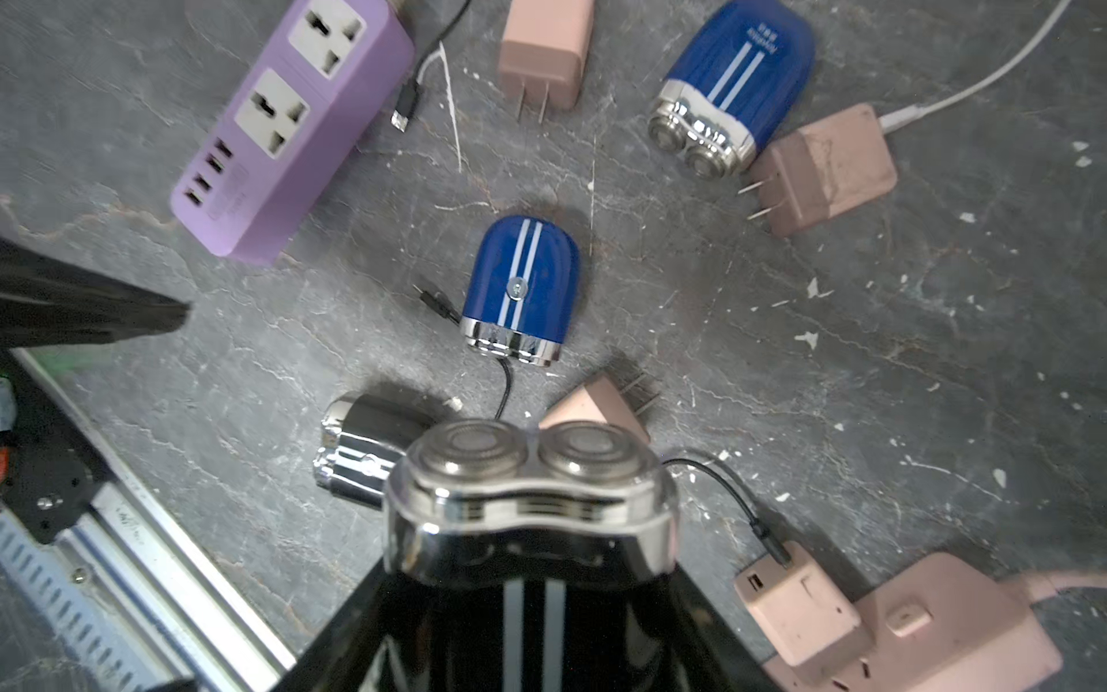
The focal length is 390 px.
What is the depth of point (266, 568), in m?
0.258
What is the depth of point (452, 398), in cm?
23.4
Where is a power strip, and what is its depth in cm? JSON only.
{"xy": [336, 59], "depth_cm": 20.3}
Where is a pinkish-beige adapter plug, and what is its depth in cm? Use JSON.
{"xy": [548, 34], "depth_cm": 19.1}
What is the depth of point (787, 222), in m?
0.189
